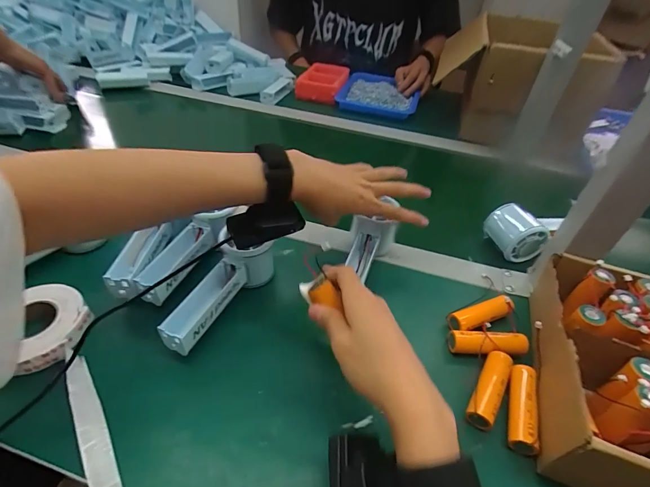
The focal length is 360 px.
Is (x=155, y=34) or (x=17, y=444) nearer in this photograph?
(x=17, y=444)

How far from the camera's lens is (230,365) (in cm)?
34.5

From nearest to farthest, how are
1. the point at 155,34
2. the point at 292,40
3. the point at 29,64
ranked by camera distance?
1. the point at 29,64
2. the point at 155,34
3. the point at 292,40

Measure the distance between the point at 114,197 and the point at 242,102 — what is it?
1.907ft

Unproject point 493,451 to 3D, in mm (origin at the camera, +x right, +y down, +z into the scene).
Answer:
(138, 171, 292)

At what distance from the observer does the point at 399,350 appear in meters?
0.25

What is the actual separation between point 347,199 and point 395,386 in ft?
0.61

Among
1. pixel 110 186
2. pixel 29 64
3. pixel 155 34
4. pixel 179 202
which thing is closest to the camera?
pixel 110 186

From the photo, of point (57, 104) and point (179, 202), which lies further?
point (57, 104)

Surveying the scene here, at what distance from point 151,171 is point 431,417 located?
259 millimetres

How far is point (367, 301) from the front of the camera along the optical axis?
270 millimetres

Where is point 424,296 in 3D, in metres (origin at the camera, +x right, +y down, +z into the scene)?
(0.112, 0.059, 0.402)

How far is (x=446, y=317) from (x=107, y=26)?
40.30 inches

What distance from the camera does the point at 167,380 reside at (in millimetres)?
327

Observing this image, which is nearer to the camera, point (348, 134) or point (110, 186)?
point (110, 186)

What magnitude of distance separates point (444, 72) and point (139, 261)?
2.013ft

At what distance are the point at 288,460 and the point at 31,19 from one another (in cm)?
113.6

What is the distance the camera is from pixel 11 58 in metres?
0.54

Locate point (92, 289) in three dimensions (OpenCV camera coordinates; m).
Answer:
(-0.256, 0.051, 0.392)

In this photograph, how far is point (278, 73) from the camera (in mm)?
839

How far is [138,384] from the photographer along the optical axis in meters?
0.32

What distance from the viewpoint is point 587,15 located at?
494 millimetres

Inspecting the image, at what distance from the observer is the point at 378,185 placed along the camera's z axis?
384 mm
